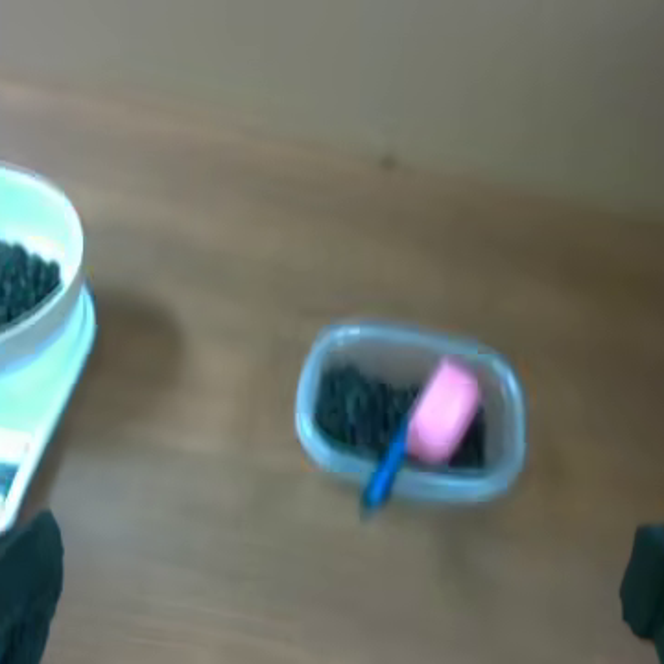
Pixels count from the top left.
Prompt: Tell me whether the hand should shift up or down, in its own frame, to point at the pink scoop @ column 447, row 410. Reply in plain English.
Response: For pointing at the pink scoop @ column 447, row 410, the required vertical shift in the end effector's frame is down.

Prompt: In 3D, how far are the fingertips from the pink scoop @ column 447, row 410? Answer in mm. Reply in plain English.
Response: The separation between the fingertips and the pink scoop @ column 447, row 410 measures 324 millimetres.

